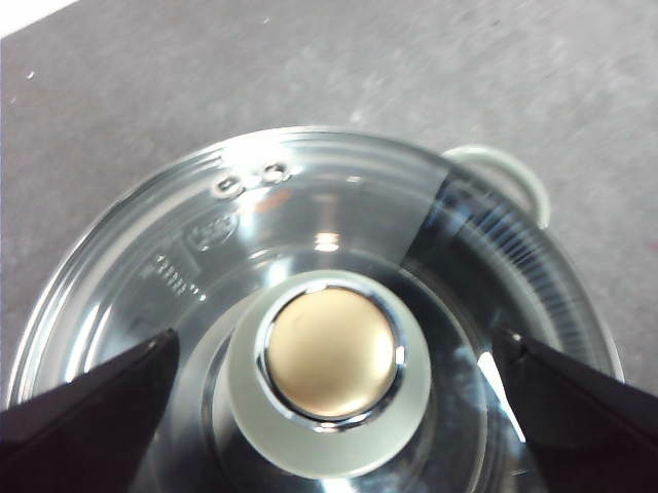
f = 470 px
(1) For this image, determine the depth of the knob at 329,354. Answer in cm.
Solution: 13.9 cm
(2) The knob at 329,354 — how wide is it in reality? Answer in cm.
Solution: 3.8 cm
